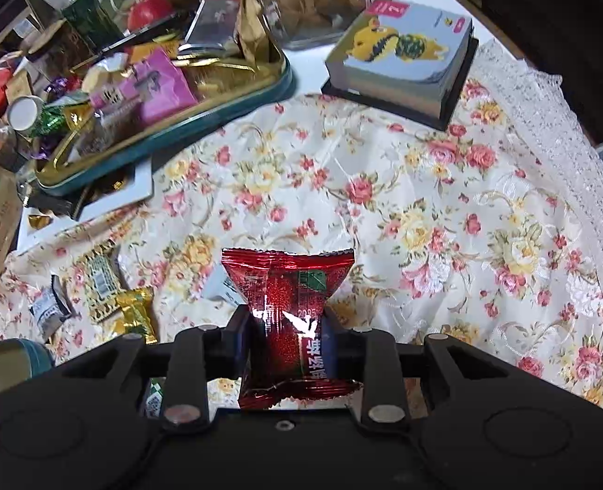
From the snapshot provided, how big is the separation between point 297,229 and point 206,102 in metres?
0.148

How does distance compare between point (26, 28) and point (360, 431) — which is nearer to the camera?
point (360, 431)

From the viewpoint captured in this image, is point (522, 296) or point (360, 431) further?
point (522, 296)

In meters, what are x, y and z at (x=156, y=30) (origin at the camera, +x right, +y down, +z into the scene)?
(-0.165, -0.245, 0.319)

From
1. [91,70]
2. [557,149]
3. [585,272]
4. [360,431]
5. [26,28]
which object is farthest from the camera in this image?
[26,28]

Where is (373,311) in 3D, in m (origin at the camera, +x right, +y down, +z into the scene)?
(0.048, 0.044, 0.227)

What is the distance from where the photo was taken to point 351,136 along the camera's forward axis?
0.282 meters

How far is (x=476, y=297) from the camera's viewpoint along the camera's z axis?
21.8cm

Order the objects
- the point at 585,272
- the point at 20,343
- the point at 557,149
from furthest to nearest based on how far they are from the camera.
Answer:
1. the point at 20,343
2. the point at 557,149
3. the point at 585,272

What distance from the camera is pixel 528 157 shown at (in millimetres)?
241

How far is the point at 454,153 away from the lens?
258 millimetres

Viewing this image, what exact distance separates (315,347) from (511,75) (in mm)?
316

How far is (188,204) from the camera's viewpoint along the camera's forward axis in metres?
0.295

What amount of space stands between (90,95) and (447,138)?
1.143 ft

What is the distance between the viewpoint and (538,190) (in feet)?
0.729

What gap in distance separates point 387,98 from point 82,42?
16.75 inches

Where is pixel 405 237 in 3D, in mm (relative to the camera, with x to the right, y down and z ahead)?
(76, -5, 248)

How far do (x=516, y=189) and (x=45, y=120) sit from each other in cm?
46.2

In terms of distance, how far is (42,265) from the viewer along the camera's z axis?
31.3 cm

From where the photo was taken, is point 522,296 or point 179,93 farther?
point 179,93

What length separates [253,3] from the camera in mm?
300

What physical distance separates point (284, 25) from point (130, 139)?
0.204 metres

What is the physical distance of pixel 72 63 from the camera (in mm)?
363
